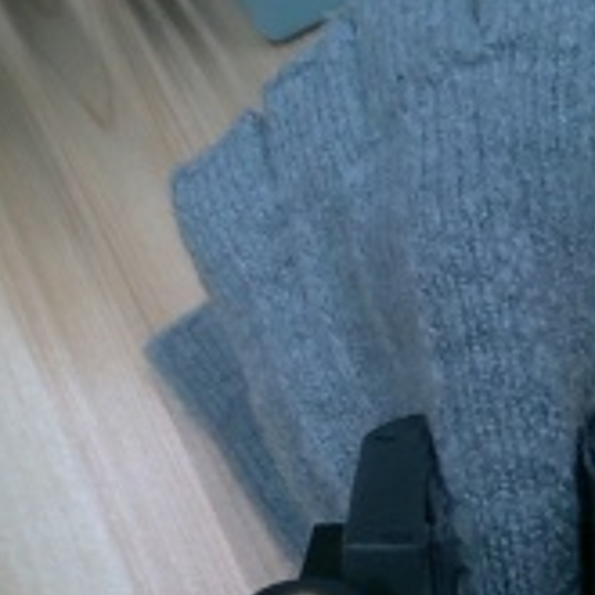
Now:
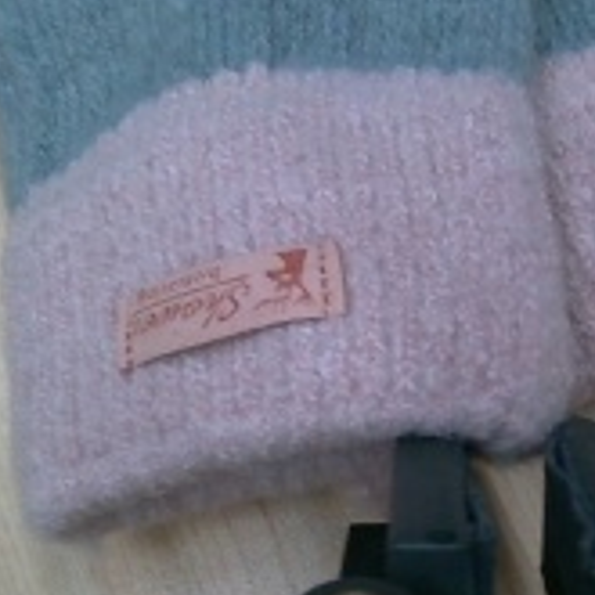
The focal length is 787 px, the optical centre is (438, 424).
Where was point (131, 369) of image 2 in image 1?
out of view
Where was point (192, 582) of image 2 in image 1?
out of view
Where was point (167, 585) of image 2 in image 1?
out of view
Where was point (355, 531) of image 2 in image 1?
on the gripper
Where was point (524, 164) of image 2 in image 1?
out of view
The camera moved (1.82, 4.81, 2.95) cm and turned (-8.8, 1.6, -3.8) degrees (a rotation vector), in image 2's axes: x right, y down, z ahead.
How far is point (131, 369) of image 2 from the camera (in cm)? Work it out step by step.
Match in image 1: out of view, so can't triangulate
Estimated depth: about 9.2 cm
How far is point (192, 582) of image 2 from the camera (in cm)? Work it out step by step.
Match in image 1: out of view, so can't triangulate
Estimated depth: about 12.2 cm
